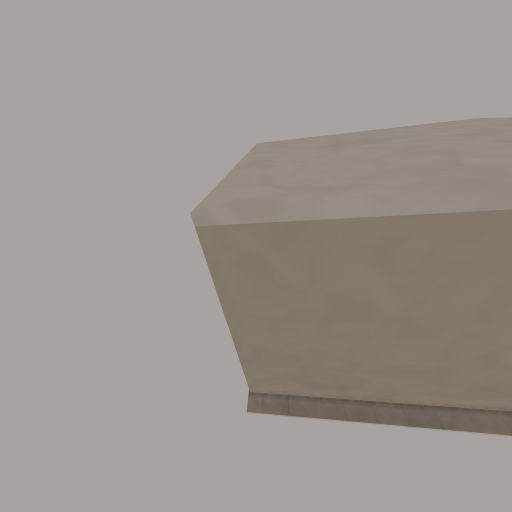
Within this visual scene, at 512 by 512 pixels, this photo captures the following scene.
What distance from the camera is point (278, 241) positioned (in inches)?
40.72

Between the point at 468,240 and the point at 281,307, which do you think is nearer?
the point at 468,240

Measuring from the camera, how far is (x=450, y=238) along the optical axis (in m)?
0.929

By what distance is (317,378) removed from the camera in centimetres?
207.5

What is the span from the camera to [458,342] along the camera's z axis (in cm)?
143.7

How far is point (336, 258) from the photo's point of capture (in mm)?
1067

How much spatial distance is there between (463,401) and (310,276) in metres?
2.725

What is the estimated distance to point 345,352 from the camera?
1683 mm

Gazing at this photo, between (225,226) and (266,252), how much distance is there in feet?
0.939

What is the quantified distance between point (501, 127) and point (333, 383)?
3.886 meters

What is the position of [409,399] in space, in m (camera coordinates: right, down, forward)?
(1.866, 1.745, 2.190)

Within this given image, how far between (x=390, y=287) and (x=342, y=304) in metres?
0.316

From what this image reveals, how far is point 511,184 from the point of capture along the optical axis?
848 mm

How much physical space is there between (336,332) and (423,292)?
26.39 inches

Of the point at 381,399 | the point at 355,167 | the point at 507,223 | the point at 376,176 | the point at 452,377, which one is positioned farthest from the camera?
the point at 381,399

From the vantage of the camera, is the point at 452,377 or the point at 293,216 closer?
the point at 293,216

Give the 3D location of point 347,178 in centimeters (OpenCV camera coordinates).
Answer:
(61.0, -51.6, 120.0)

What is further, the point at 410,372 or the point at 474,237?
the point at 410,372

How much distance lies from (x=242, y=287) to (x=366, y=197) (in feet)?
3.009

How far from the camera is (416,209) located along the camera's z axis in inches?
33.82

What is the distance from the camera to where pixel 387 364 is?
5.718 feet

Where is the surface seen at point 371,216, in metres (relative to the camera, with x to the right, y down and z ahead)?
(0.577, -0.197, 0.899)

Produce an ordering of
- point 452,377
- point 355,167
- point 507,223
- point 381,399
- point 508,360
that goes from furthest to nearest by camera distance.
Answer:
point 381,399, point 452,377, point 508,360, point 355,167, point 507,223
